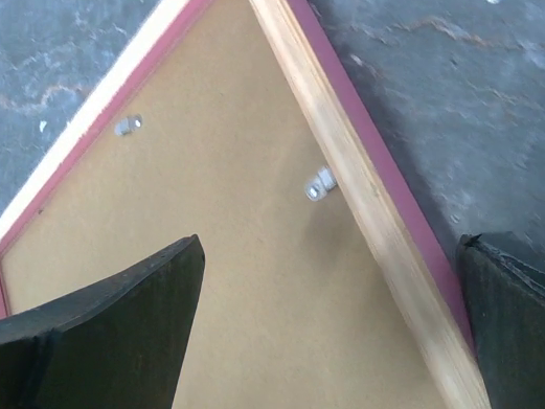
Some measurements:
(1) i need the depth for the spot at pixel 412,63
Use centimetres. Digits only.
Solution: 16.0
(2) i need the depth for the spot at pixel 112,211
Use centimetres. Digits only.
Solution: 27.4
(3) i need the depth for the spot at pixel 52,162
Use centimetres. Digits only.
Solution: 31.3
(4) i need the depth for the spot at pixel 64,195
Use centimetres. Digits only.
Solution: 31.5
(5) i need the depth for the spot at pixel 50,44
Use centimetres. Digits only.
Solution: 34.8
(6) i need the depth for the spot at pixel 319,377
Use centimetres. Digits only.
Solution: 17.7
